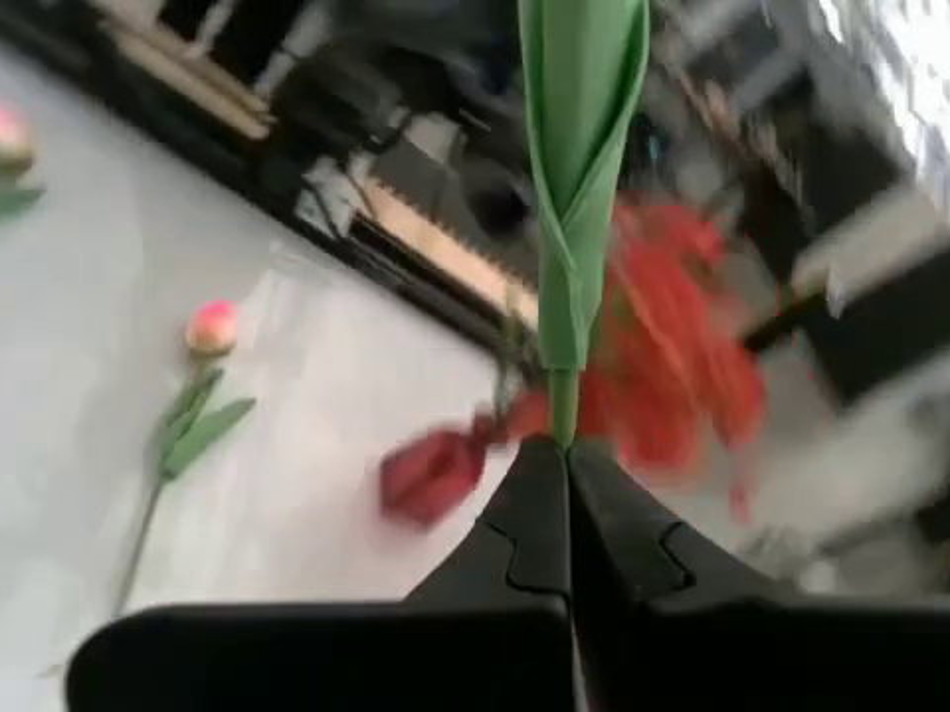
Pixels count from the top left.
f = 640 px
Give me the width of the pink tulip at <210, 327>, please.
(A) 66 mm
(B) 34 mm
Answer: (B)
What's the distance from my viewpoint to the pink tulip at <210, 327>?
(A) 457 mm
(B) 232 mm
Answer: (A)
